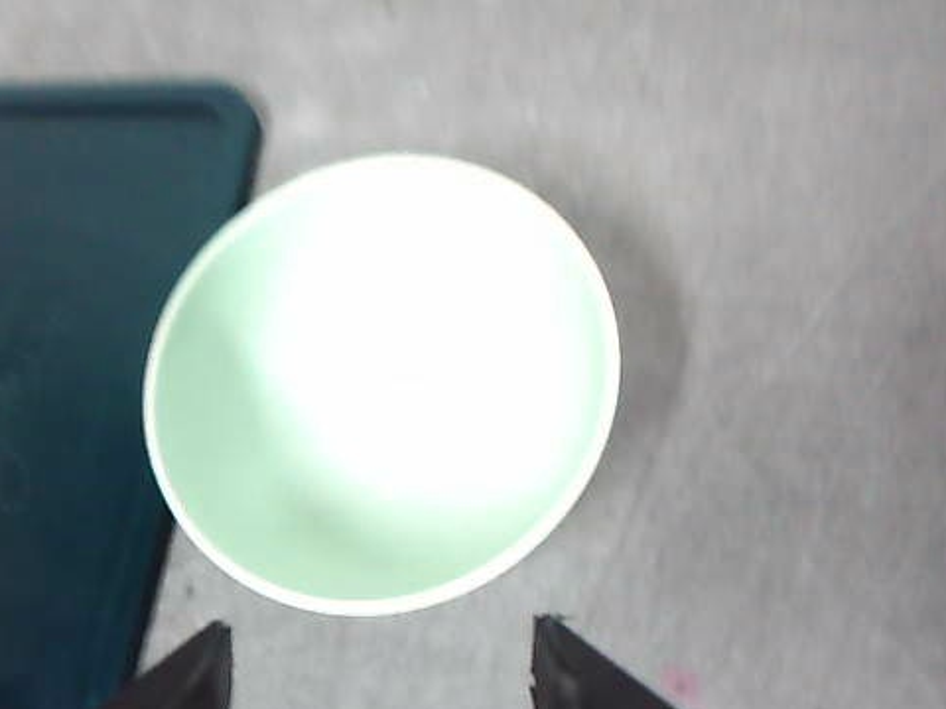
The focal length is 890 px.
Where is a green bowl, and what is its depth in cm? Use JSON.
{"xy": [385, 359], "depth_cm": 30.8}
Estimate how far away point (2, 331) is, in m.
0.344
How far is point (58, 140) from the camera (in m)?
0.364
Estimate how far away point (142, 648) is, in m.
0.300
